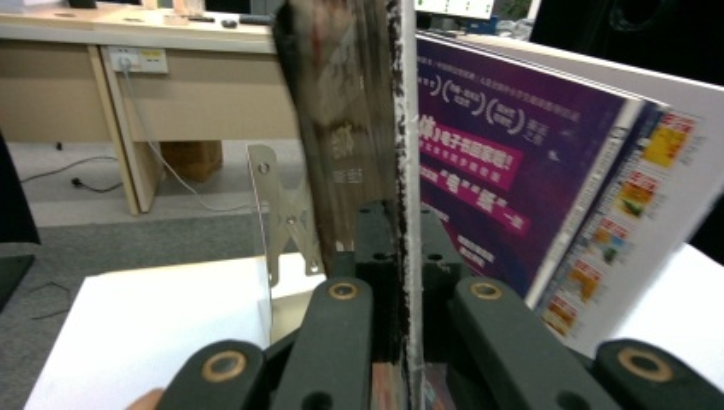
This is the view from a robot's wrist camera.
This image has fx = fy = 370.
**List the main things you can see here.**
Gripper, books, metal bookend, desk, wall socket, cables, carpet

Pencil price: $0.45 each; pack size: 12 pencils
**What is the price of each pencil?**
Each pencil costs $0.45.

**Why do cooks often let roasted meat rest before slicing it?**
Resting lets the juices settle so that less runs out when the meat is cut.

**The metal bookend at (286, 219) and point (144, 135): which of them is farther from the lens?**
point (144, 135)

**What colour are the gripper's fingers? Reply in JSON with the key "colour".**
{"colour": "black"}

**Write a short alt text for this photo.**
A robot gripper holds a book upright on a white surface in an office, with other books standing beside it.

